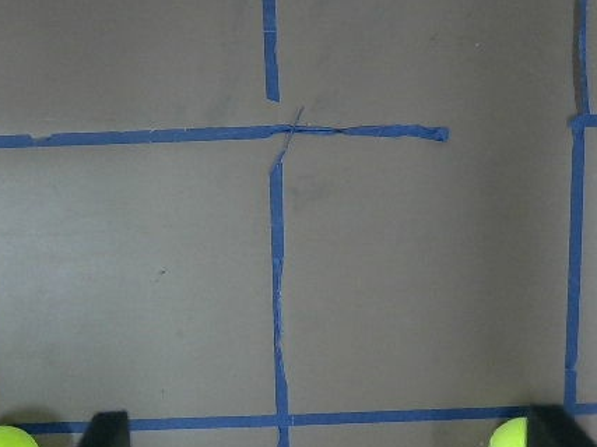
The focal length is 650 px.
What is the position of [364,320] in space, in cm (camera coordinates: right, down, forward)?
(5.4, 7.9, 54.0)

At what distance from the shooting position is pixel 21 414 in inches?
21.40

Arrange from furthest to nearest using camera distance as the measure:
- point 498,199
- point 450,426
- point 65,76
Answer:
point 450,426 > point 498,199 > point 65,76

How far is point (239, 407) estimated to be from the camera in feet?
1.805

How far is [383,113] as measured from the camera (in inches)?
20.03

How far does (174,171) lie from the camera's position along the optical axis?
1.673 feet

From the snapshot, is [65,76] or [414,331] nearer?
[65,76]

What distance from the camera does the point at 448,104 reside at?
50.9cm

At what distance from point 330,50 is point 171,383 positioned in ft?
0.984

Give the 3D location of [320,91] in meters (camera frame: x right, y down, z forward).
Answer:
(0.017, -0.103, 0.504)

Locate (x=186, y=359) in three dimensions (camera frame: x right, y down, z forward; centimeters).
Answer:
(-9.2, 11.2, 54.0)

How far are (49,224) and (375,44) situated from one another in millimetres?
294

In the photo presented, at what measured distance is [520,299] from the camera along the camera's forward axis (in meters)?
0.542

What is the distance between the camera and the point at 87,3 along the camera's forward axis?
19.01 inches

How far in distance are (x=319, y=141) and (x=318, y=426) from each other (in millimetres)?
239

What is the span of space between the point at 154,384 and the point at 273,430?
0.107 m

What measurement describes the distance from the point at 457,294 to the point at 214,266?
19.9 cm

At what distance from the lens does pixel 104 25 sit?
0.487 meters

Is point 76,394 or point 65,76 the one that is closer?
point 65,76

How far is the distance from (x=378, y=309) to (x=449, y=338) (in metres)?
0.064

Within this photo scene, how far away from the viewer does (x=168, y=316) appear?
1.748 ft

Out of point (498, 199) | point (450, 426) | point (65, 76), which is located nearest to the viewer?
point (65, 76)
